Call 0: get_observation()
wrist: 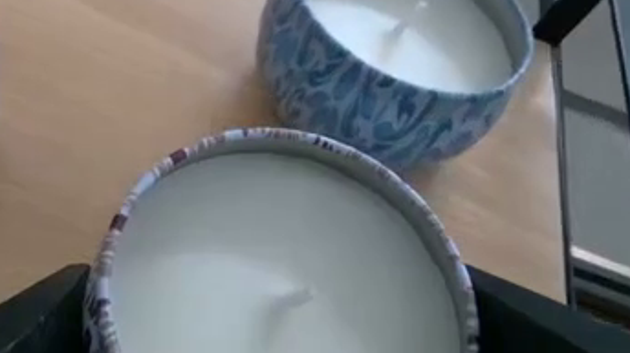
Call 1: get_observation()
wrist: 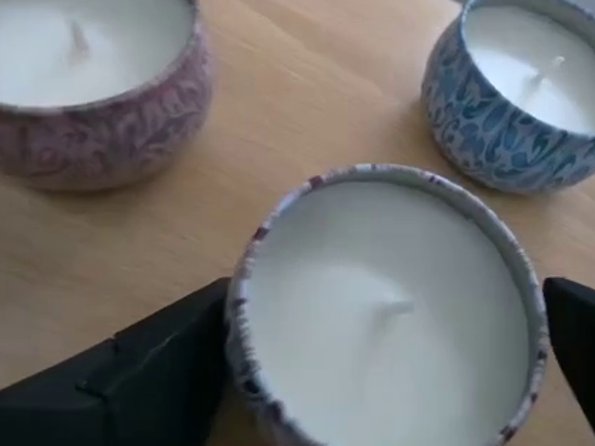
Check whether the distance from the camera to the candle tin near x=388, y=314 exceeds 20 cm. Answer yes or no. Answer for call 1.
No.
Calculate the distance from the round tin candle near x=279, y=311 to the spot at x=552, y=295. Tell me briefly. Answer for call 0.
Roughly 8.5 cm.
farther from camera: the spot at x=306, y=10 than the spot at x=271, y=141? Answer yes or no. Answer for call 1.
Yes.
